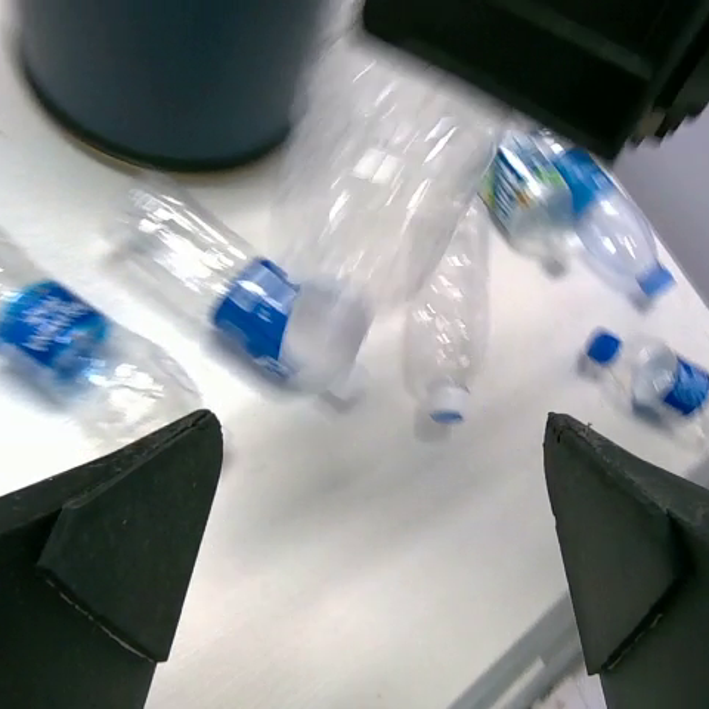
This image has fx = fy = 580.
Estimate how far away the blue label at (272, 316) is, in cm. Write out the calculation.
Actual size ~ 5.6 cm
Endpoints: (244, 348), (297, 289)
Size in the image = sqrt((297 - 244)**2 + (348 - 289)**2) = 79 px
Depth = focal length * actual size / size in the image = 580 * 5.6 / 79 = 41.1 cm
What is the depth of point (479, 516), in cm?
46.1
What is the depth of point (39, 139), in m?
0.439
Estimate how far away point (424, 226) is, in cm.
55.4
